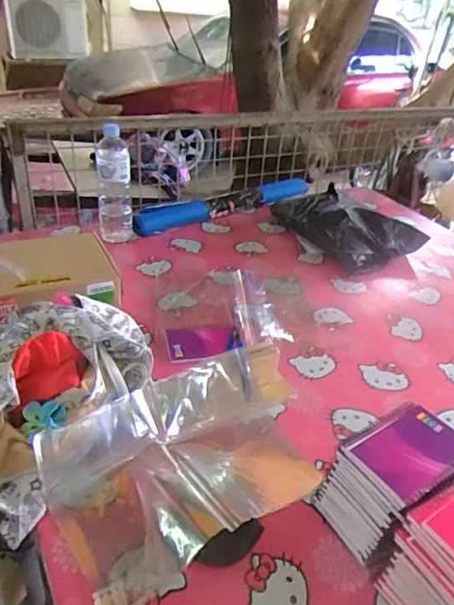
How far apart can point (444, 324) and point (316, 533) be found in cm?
56.4

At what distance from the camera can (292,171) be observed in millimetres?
1559

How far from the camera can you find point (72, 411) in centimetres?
64.8

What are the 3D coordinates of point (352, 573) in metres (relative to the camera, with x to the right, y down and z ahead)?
(0.144, 0.313, 0.567)

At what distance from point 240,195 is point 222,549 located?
39.31 inches

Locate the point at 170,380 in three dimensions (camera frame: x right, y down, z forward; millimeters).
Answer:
(-82, 114, 721)

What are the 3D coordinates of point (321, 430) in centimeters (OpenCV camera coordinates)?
(14.3, 19.4, 74.3)

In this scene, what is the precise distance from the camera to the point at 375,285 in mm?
1126

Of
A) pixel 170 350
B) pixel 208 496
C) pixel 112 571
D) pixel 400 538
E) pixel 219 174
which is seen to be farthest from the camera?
pixel 219 174

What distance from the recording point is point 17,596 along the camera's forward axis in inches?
36.50

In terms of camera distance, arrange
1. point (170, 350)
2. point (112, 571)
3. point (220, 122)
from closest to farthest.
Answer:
point (112, 571), point (170, 350), point (220, 122)

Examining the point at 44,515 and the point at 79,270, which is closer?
the point at 44,515

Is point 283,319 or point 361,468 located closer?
point 361,468

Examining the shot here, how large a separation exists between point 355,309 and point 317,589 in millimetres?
594

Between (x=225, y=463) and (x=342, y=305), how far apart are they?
484mm

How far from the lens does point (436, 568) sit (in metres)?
0.458

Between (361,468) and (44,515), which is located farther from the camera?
(44,515)

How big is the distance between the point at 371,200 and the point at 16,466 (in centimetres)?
132.5

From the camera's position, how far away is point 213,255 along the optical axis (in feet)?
3.959

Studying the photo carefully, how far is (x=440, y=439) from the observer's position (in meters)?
0.561

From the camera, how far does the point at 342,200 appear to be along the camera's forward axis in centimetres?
130.3

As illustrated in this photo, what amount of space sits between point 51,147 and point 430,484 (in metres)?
1.443

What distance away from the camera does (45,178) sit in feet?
6.740
